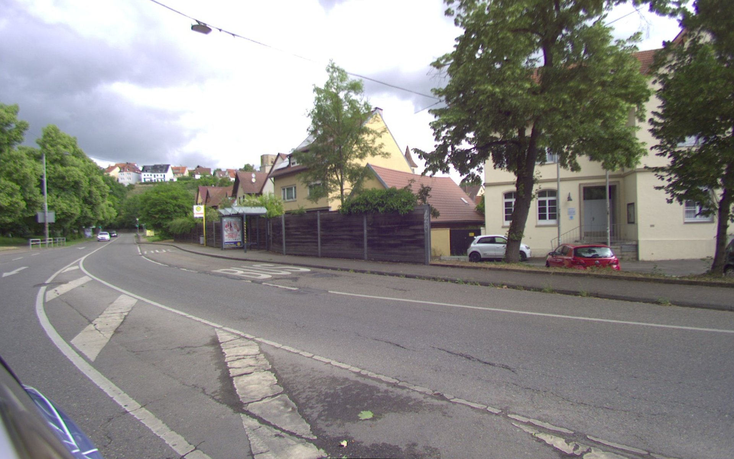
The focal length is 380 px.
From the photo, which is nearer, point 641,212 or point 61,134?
point 641,212

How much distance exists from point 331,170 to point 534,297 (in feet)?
38.6

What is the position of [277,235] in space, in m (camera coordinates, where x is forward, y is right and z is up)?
(21.04, -4.62, -0.41)

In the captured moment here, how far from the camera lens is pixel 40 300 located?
8827 millimetres

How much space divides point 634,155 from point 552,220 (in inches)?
458

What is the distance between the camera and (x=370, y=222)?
15.2 m

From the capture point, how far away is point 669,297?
7.13m

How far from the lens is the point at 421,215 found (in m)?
13.4

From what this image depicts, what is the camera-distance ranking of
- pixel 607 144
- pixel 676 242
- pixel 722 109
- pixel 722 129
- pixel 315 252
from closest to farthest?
1. pixel 722 109
2. pixel 722 129
3. pixel 607 144
4. pixel 315 252
5. pixel 676 242

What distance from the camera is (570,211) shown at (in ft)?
75.5

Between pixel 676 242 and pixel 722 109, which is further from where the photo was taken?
pixel 676 242

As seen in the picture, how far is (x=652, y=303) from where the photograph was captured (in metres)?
6.95

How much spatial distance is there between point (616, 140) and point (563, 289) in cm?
712

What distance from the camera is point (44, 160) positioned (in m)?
43.0

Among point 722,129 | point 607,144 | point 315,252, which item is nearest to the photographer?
point 722,129

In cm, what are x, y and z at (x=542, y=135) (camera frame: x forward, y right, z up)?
(1136, 540, 268)

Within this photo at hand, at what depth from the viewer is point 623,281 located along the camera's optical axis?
883cm

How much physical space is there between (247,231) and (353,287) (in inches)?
726

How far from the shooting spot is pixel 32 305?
8141 millimetres

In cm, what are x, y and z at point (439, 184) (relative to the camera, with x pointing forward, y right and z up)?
(3646, 748, 407)

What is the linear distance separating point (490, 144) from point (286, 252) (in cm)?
1097

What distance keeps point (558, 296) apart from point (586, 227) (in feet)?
60.3

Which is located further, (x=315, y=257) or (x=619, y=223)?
(x=619, y=223)
